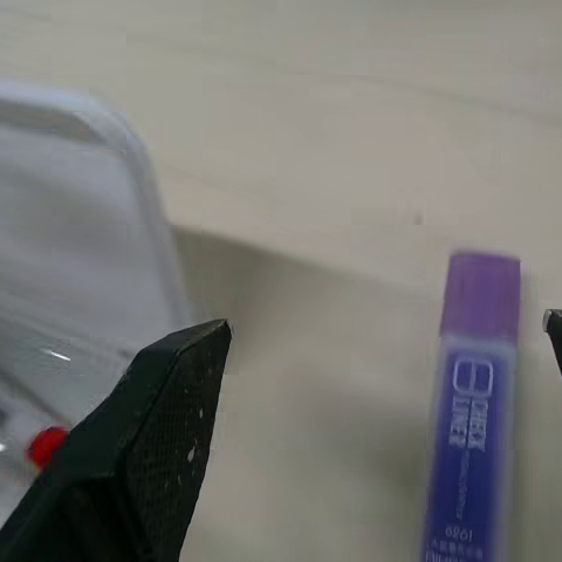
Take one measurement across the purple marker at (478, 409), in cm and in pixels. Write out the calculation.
Actual size ≈ 2.4 cm
Edges: (433, 406), (512, 412)
Size in the image = √((512 - 433)² + (412 - 406)²) = 79 px
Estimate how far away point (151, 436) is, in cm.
6.3
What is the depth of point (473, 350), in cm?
14.9
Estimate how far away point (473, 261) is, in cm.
17.1
